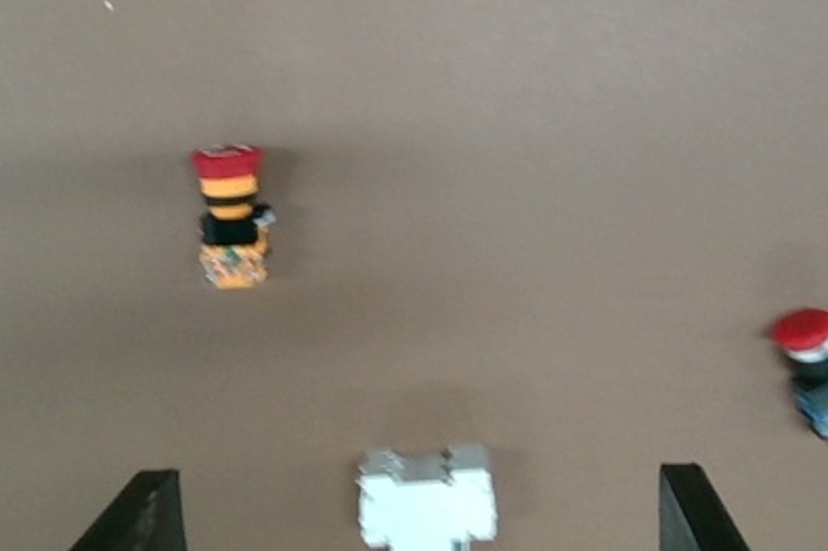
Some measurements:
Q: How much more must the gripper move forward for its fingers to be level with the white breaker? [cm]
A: About 29.1 cm
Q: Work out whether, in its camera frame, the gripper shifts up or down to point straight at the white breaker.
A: Down
